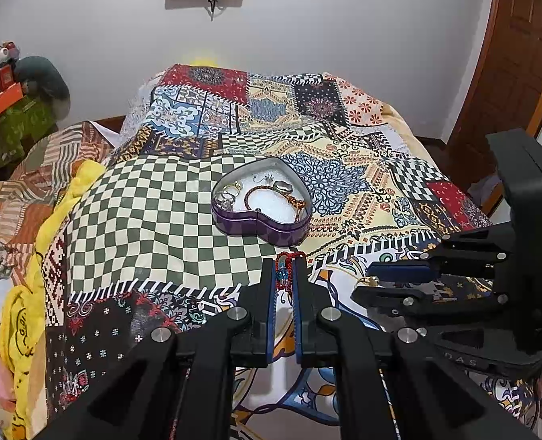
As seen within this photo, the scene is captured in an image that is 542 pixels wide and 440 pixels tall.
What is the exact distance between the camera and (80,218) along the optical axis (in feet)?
0.72

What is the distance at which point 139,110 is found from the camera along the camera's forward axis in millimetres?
461

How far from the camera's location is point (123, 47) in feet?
3.06

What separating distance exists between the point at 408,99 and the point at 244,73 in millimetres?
1483

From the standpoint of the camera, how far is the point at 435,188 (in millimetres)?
348

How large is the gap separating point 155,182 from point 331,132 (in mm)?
349

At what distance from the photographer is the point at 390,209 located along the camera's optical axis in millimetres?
251

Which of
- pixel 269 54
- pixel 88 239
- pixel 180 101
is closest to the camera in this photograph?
pixel 88 239

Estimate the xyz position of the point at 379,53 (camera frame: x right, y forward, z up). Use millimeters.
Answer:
(692, 1220, 1071)

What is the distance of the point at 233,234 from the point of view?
0.813 ft

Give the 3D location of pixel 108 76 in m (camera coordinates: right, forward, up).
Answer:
(-0.970, 1.020, 0.808)

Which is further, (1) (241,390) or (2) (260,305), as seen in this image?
(1) (241,390)

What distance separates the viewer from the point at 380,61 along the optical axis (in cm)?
126.2

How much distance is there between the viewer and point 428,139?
1.83m

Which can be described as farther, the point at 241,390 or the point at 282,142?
the point at 282,142

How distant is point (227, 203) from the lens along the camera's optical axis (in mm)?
240

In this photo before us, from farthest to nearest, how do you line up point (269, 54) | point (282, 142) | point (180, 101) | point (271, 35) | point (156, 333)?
point (269, 54)
point (271, 35)
point (180, 101)
point (282, 142)
point (156, 333)

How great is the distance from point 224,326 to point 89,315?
175 mm

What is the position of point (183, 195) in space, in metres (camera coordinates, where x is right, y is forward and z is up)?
(-0.099, 0.266, 0.027)

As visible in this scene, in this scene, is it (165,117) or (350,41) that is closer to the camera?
(165,117)

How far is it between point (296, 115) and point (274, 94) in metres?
0.15

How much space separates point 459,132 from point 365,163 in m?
2.03

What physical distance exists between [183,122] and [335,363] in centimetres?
49.6
